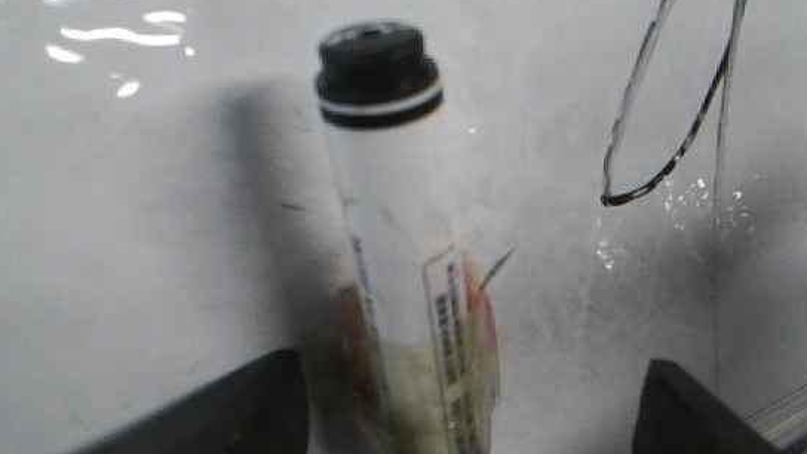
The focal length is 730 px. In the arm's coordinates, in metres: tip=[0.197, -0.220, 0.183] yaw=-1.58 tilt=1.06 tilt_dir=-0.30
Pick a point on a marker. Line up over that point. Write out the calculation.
Marker: pixel (377, 80)
Going straight down, the gripper lands at: (464, 411)
Offset right in the image: about -0.035 m
Offset up in the image: about 0.022 m
Image right, in the arm's axes = (cos(yaw), sin(yaw)) = (cos(-1.58), sin(-1.58)) = (-0.009, -1.000)
Image up, in the arm's axes = (-sin(yaw), cos(yaw)) = (1.000, -0.009)
Move = offset right * image right + offset up * image up = -0.035 * (-0.009, -1.000) + 0.022 * (1.000, -0.009) = (0.022, 0.035) m
Target = tip + move = (0.197, -0.220) + (0.022, 0.035) = (0.219, -0.185) m
Length of the move = sqrt(0.022^2 + 0.035^2) = 0.041 m
Lined up before the move (within 0.02 m)? 0.041 >= 0.02, so no
